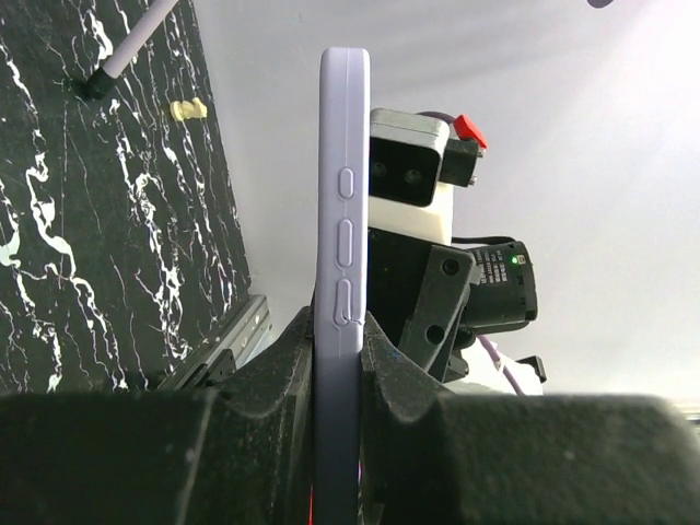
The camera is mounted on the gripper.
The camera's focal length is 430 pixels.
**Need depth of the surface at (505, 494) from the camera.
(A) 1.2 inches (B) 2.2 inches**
A

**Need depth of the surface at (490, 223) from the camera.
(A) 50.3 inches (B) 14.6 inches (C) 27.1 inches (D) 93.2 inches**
C

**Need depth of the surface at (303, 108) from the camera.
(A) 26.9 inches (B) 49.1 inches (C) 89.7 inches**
A

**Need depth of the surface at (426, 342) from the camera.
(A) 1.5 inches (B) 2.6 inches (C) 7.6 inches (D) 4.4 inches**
C

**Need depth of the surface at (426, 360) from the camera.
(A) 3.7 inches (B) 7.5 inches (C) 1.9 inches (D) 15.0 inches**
B

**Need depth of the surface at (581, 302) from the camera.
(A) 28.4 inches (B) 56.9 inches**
A

